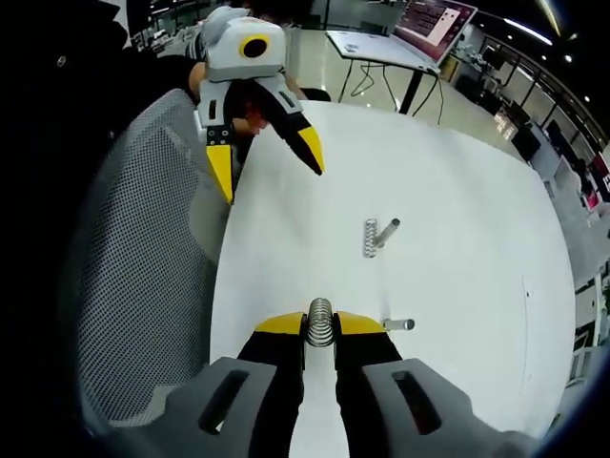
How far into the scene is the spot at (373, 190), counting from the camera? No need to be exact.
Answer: About 30 centimetres.
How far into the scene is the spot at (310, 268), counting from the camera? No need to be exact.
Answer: About 24 centimetres.
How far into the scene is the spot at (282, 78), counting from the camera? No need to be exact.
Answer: About 18 centimetres.
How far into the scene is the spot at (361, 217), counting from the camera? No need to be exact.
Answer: About 28 centimetres.
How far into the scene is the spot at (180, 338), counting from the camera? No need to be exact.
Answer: About 17 centimetres.
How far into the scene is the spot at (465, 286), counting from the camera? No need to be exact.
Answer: About 23 centimetres.
